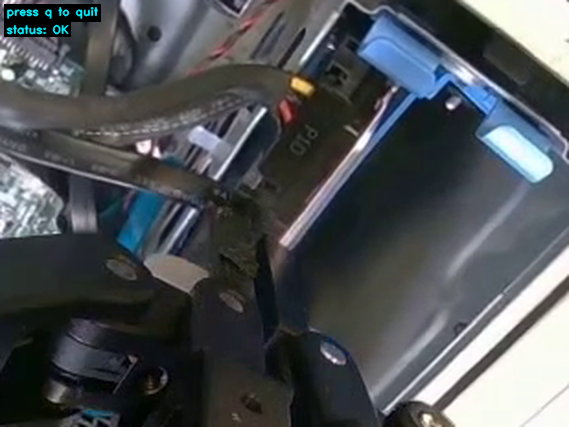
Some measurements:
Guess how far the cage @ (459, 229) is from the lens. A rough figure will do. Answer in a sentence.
The camera sees the cage @ (459, 229) at a depth of 0.21 m.
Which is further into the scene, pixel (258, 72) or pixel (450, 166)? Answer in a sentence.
Seen from the camera, of pixel (258, 72) and pixel (450, 166) the further one is pixel (450, 166).
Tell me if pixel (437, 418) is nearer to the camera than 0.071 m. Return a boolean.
False
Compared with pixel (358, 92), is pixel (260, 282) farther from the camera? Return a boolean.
False
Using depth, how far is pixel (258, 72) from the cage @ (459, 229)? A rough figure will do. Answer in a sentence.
The direct distance between pixel (258, 72) and the cage @ (459, 229) works out to 0.09 m.
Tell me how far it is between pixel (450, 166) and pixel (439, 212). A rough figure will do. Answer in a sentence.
The segment joining pixel (450, 166) and pixel (439, 212) has a length of 0.02 m.
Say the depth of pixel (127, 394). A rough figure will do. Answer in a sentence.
In this image, the depth of pixel (127, 394) is roughly 0.11 m.
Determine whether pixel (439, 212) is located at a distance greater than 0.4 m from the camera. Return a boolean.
False
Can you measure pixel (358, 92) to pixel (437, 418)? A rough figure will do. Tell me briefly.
Straight-line distance, pixel (358, 92) to pixel (437, 418): 0.07 m.
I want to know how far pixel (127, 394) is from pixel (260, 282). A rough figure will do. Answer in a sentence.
The Euclidean distance from pixel (127, 394) to pixel (260, 282) measures 0.04 m.
